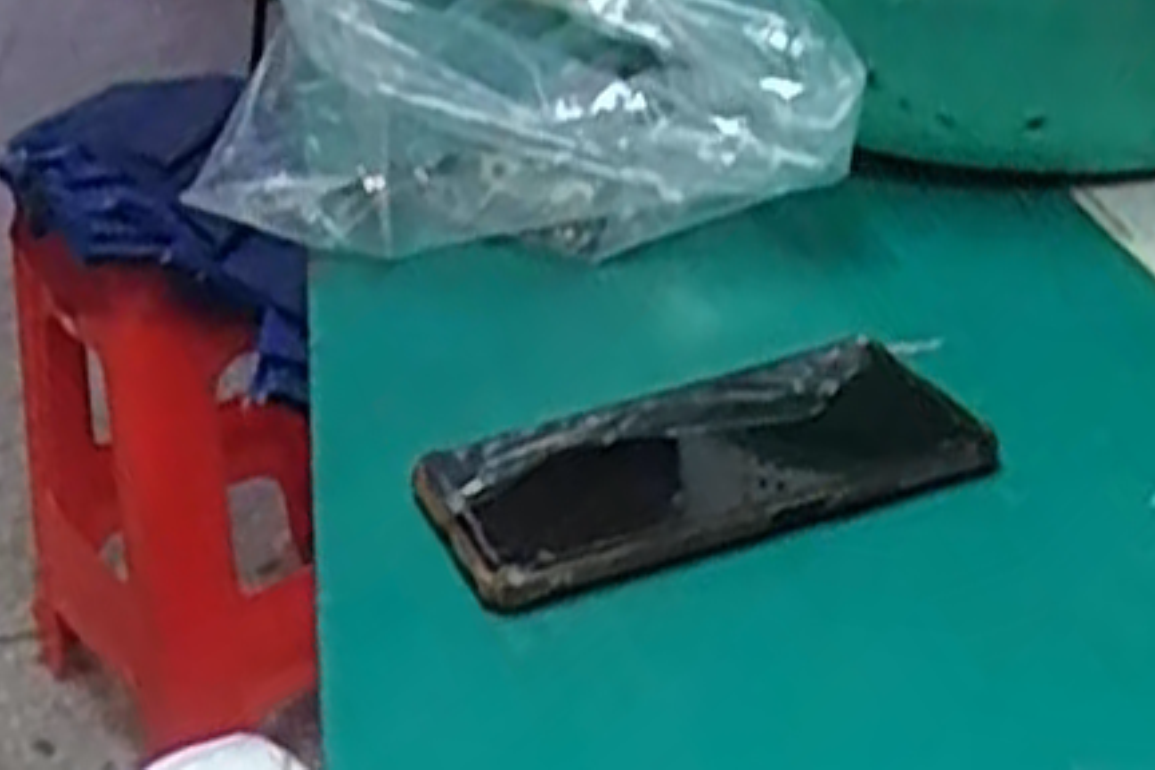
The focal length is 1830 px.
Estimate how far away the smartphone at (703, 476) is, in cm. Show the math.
Edges: (440, 543), (955, 398)
Physical size across the view ~ 16.0 cm
Size in the image = sqrt((955 - 440)**2 + (543 - 398)**2) = 535 px
Distance = focal length * physical size / size in the image = 1830 * 16.0 / 535 = 54.7 cm
